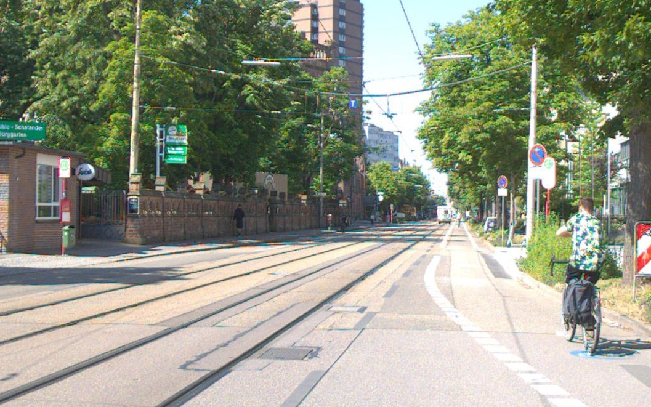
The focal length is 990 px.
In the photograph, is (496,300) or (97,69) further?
(97,69)

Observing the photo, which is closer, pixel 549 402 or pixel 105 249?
pixel 549 402

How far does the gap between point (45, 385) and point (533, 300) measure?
1108 centimetres

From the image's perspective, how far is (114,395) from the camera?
331 inches

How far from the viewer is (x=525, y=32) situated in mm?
16600

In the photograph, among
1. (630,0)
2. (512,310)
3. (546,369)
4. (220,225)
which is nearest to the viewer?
(546,369)

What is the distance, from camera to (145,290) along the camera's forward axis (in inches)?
768

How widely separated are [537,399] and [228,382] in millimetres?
2759

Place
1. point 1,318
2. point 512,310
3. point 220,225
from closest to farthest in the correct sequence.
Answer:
point 1,318 < point 512,310 < point 220,225

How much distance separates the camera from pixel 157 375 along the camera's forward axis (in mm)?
9523

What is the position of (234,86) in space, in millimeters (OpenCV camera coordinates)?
(-6192, -7613, 67950)

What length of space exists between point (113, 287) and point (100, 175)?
21908 mm

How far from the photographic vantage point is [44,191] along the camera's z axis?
119 feet

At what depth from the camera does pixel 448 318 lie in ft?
47.6

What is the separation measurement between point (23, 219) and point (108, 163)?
525 inches

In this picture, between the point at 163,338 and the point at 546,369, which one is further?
the point at 163,338

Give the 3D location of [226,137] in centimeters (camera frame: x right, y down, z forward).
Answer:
(-610, -389, 6191)

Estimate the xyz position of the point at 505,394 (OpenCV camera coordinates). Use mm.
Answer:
(1509, 1528, 8297)

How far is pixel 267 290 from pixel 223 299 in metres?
2.31

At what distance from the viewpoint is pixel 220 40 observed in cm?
5703

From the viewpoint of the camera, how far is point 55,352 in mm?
10871

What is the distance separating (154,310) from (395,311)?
378 cm

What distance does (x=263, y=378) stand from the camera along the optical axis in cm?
927
